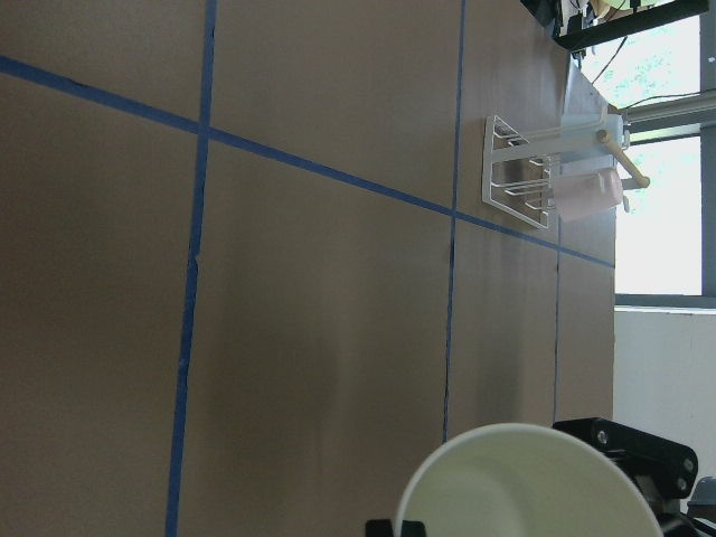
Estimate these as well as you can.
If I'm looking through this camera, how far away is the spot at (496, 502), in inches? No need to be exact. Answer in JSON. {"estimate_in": 10}
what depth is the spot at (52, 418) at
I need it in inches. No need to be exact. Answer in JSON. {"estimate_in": 13}
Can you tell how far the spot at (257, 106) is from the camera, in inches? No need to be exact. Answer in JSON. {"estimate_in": 18}
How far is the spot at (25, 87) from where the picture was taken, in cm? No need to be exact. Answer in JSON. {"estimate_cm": 32}
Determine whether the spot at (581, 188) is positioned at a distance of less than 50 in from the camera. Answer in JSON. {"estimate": true}
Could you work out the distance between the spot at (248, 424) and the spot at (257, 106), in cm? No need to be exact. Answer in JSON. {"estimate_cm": 28}
